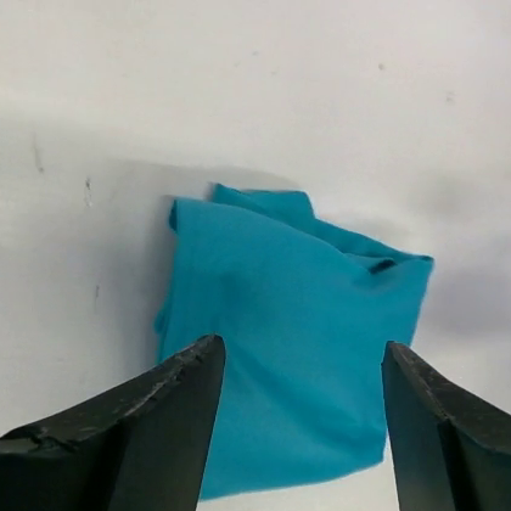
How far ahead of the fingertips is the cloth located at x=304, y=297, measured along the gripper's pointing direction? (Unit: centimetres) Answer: 9.9 cm or so.
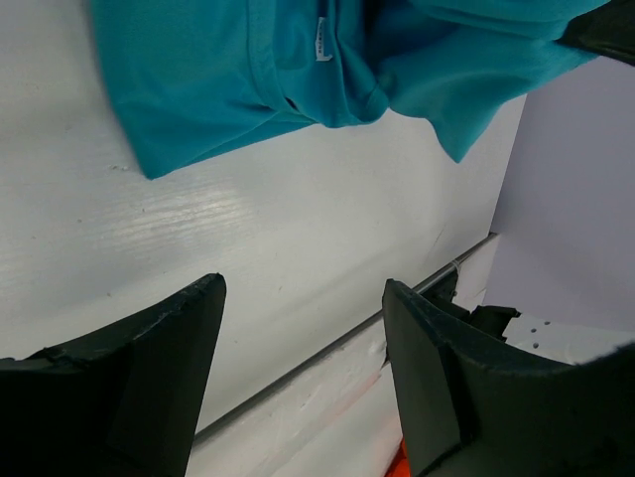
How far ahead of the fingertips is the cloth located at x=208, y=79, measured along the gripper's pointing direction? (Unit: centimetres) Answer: 11.7 cm or so.
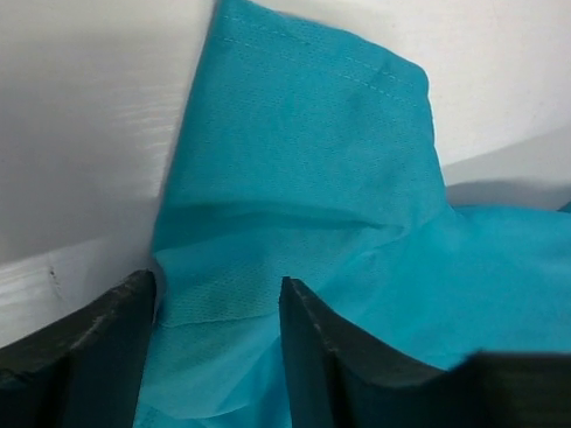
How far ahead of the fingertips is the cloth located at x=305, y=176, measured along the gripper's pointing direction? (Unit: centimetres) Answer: 5.1 cm or so.
